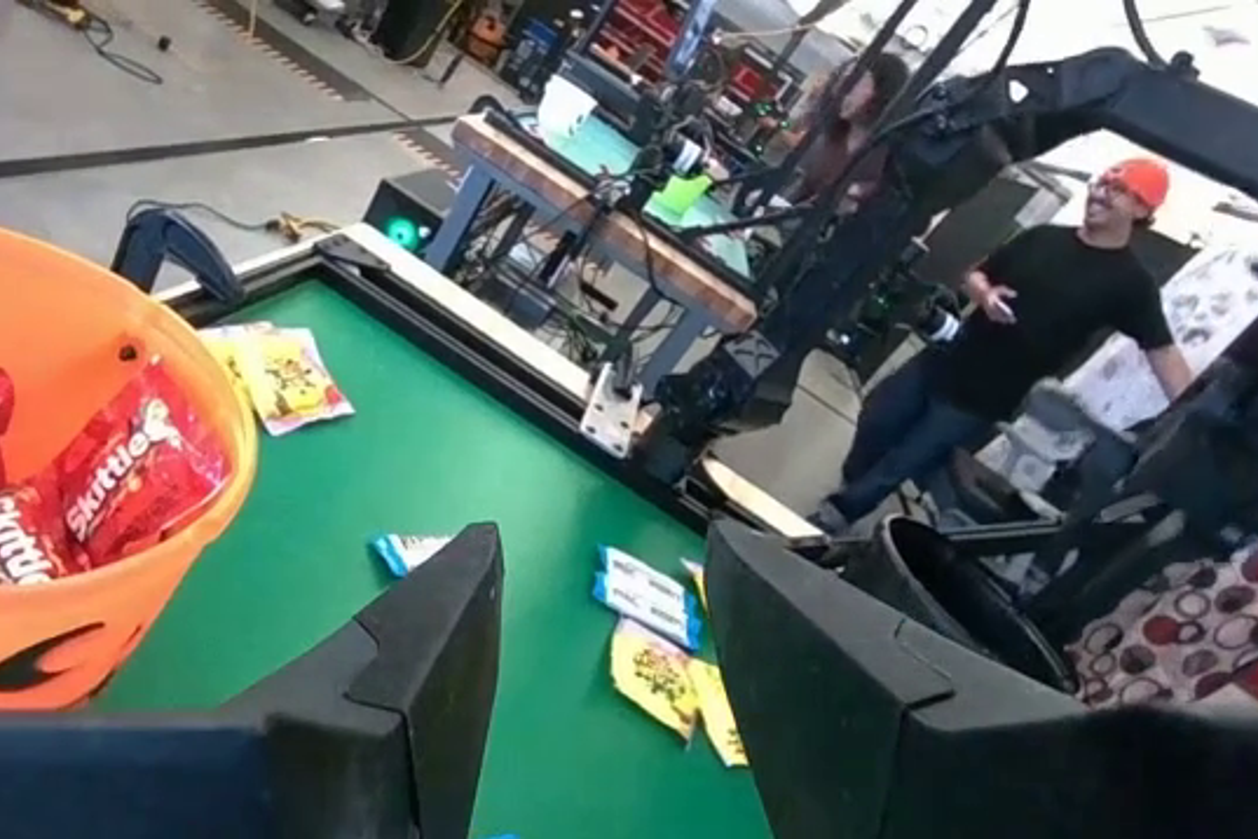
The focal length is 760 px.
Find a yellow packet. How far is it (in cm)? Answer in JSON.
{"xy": [650, 664], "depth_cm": 51.0}
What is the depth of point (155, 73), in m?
3.21
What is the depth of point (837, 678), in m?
0.07
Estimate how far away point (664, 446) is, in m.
0.70
